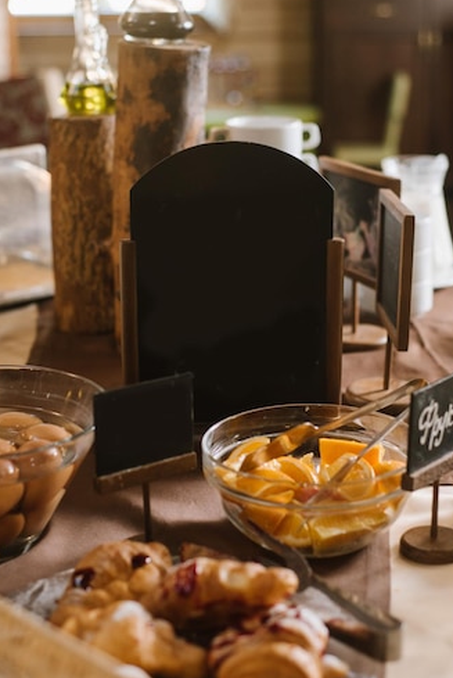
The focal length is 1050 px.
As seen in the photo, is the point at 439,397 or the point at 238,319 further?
the point at 238,319

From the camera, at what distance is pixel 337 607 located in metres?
0.86

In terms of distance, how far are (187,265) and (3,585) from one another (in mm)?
488

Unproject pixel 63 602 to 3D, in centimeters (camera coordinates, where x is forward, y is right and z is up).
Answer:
(84, -13, -21)

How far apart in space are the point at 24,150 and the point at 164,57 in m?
0.60

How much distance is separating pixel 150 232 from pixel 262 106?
5.60 m

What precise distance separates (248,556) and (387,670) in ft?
0.71

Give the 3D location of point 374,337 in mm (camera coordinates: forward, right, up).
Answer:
(1728, 245, 2)

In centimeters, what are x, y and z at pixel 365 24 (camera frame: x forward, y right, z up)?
(637, 85, 192)

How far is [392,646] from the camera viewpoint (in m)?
0.79

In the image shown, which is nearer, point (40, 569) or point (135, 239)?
point (40, 569)

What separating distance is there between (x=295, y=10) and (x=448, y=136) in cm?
134

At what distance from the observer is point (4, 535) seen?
97 centimetres

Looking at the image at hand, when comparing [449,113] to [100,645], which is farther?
[449,113]

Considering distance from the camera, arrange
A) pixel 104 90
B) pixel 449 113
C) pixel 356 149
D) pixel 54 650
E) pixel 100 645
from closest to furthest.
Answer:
pixel 54 650, pixel 100 645, pixel 104 90, pixel 356 149, pixel 449 113

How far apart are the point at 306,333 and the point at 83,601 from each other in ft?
1.88

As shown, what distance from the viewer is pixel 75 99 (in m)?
1.80

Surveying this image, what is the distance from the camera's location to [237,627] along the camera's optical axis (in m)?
0.78

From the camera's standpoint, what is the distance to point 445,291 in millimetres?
2030

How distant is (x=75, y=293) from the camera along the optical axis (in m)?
1.80

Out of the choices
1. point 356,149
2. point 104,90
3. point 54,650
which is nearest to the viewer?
point 54,650

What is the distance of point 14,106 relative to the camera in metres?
3.14

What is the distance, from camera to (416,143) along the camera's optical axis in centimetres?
661
